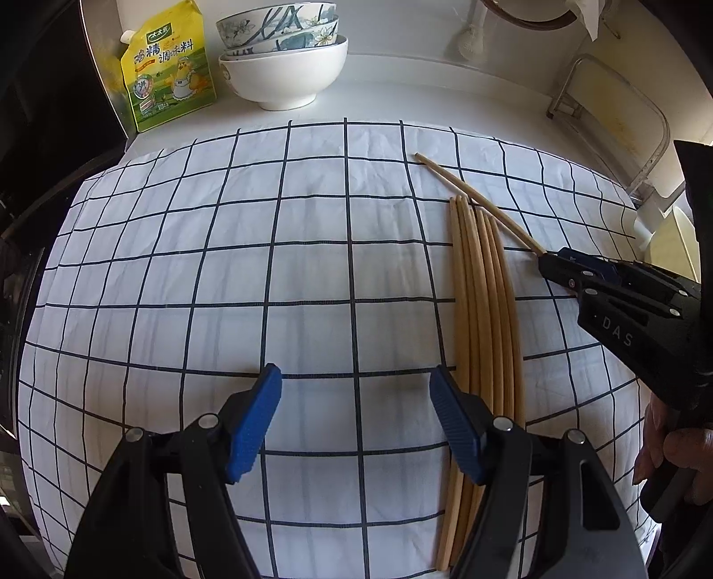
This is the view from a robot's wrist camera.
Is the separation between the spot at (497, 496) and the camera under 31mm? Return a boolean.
False
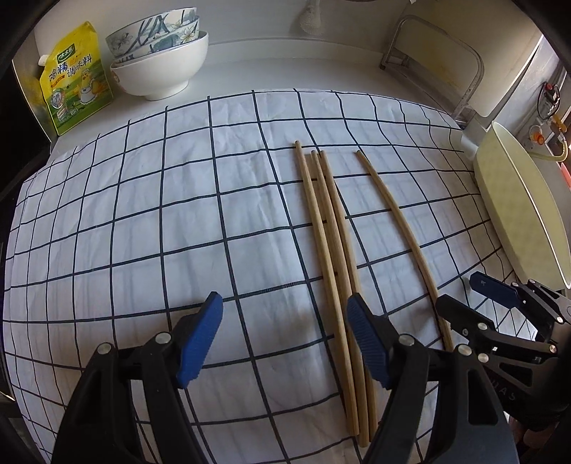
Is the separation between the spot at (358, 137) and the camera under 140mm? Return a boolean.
False
